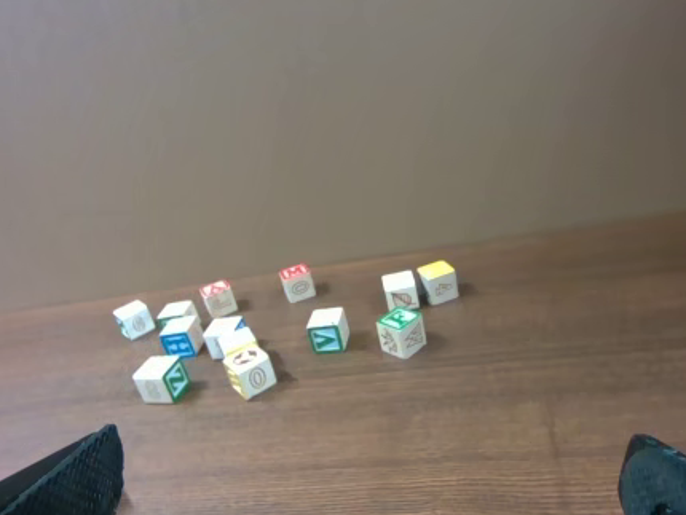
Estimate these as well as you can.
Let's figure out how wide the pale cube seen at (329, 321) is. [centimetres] 4 cm
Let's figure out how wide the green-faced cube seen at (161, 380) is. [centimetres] 4 cm
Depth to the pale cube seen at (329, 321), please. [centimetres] Roughly 46 cm.
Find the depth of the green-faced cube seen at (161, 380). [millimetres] It's 434 mm away.
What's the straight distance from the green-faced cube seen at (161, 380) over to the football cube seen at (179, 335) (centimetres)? It comes to 7 cm.
